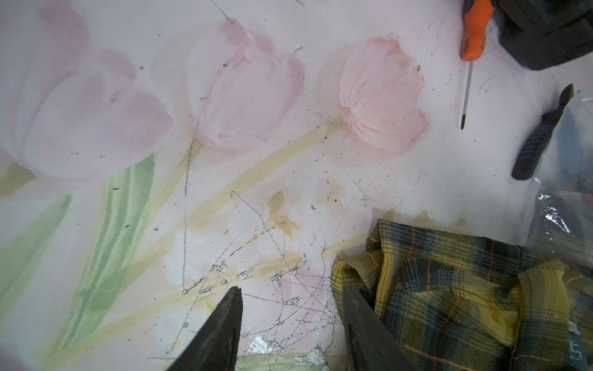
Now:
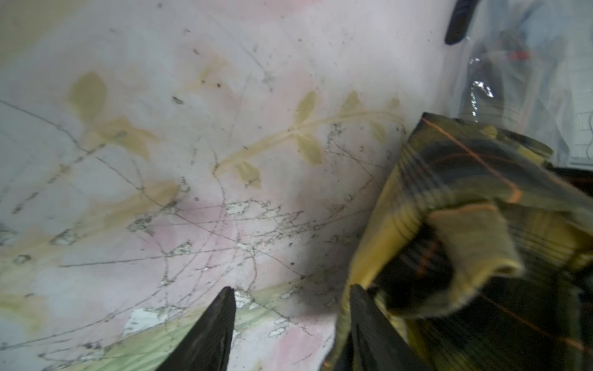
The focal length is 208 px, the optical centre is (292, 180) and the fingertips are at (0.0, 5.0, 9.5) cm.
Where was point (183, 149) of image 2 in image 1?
[309, 236]
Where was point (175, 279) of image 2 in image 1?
[283, 322]
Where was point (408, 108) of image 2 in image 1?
[474, 227]
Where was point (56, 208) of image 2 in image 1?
[245, 257]
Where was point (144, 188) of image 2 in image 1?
[284, 255]
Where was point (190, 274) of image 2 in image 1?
[292, 322]
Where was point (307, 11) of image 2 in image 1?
[395, 159]
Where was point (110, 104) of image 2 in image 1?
[283, 206]
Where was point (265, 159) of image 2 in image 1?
[354, 250]
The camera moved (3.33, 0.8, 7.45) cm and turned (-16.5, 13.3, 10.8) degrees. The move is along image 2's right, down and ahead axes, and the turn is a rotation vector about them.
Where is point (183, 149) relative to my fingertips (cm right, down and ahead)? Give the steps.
In image 1: (309, 236)
Lens distortion: small
Corrected for the turn = (309, 236) rotated by (16.5, -13.3, -10.8) degrees = (265, 175)
Parallax in x = 265 - 183 = 82 px
Pixels from centre = 265 - 292 = -27 px
Depth = (focal length * move right - pixels from centre * move ahead) / parallax = (208 * 3.33 - (-27) * 7.45) / 82 = (692.64 - (-201.15)) / 82 = 893.79 / 82 = 10.9 cm
Right of the camera = (x - centre x) * depth / focal length = (183 - 292) * 10.9 / 208 = -5.7 cm
Down from the camera = (y - centre y) * depth / focal length = (149 - 180) * 10.9 / 208 = -1.6 cm
Offset = (right, down, depth) - fingertips = (-5.7, -1.6, 10.9) - (0.0, 5.0, 9.5) = (-5.7, -6.6, 1.4) cm
Would the fingertips close on that exact spot? no
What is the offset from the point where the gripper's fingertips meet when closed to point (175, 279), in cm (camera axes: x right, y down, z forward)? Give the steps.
In image 1: (283, 322)
Lens distortion: small
Corrected for the turn = (283, 322) rotated by (16.5, -13.3, -10.8) degrees = (257, 253)
Parallax in x = 257 - 175 = 82 px
Pixels from centre = 257 - 292 = -35 px
Depth = (focal length * move right - pixels from centre * move ahead) / parallax = (208 * 3.33 - (-35) * 7.45) / 82 = (692.64 - (-260.75)) / 82 = 953.39 / 82 = 11.6 cm
Right of the camera ~ -6.5 cm
Down from the camera ~ 5.2 cm
Offset = (right, down, depth) - fingertips = (-6.5, 5.2, 11.6) - (0.0, 5.0, 9.5) = (-6.5, 0.2, 2.1) cm
Would the fingertips close on that exact spot? no
